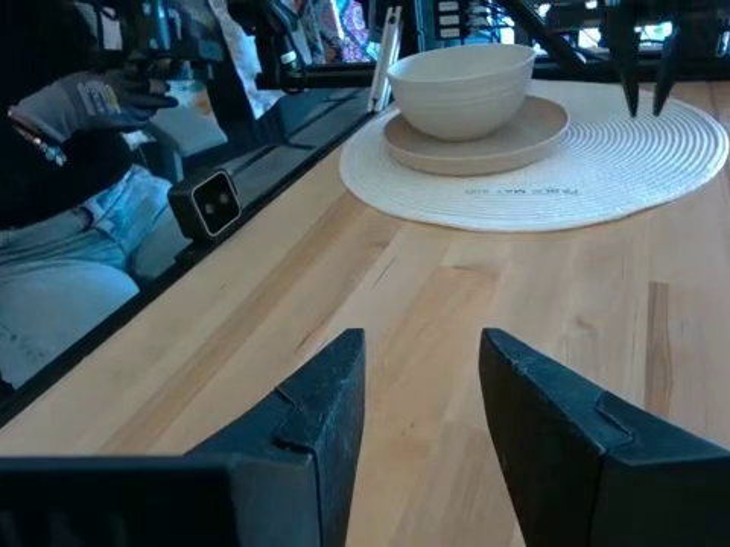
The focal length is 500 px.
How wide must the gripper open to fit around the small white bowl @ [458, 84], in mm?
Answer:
around 121 mm
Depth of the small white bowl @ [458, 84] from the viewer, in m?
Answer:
around 0.431 m
